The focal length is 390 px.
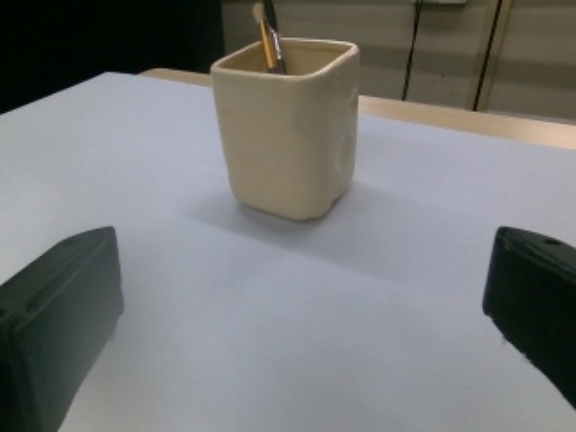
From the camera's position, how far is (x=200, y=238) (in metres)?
0.286

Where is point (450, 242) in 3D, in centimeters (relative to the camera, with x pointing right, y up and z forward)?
(10.9, -1.8, 26.9)

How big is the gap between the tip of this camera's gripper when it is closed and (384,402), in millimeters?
116

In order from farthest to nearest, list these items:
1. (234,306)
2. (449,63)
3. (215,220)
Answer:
(449,63)
(215,220)
(234,306)

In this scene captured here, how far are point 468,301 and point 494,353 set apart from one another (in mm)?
34

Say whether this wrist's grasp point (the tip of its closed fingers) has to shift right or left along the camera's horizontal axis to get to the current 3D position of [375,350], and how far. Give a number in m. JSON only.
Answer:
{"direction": "right", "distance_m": 0.042}

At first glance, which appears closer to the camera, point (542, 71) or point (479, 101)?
point (542, 71)

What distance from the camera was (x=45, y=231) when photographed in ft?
0.993

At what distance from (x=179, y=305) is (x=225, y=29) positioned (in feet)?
5.617

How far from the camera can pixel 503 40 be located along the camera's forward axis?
4.165ft

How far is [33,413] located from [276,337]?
164 millimetres

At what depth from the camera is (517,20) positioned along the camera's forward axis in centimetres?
122.3

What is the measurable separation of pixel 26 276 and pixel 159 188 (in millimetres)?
287

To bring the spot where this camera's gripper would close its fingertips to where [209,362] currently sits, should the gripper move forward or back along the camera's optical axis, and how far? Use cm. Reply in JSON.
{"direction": "forward", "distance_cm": 9.2}

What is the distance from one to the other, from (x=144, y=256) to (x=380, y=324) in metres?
0.166

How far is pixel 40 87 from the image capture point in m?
0.894

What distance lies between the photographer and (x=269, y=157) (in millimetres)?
261

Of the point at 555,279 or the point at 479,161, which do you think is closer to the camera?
the point at 555,279

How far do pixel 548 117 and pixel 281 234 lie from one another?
1.396 m

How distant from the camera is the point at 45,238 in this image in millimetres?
296

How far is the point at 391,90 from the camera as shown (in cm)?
151.2

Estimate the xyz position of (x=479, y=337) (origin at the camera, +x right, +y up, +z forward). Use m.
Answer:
(0.100, -0.064, 0.209)

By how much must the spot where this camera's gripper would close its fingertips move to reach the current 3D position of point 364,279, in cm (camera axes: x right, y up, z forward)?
(4.4, -3.3, 13.3)

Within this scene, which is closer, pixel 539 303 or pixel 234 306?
pixel 539 303

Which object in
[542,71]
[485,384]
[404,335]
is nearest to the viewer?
[485,384]

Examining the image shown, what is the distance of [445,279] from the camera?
0.795 ft

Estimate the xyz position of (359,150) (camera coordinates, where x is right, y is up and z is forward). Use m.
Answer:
(0.067, 0.063, 0.377)
